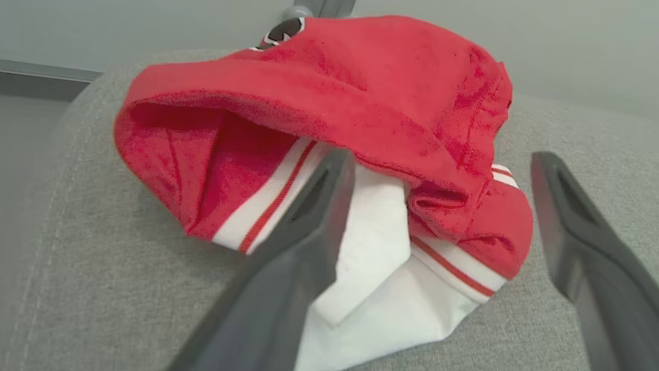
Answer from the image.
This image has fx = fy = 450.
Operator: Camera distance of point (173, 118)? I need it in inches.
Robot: 7.0 inches.
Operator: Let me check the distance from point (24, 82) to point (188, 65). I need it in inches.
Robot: 23.3 inches.
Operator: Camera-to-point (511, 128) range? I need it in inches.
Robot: 12.7 inches.
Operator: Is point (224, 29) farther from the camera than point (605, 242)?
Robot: Yes.
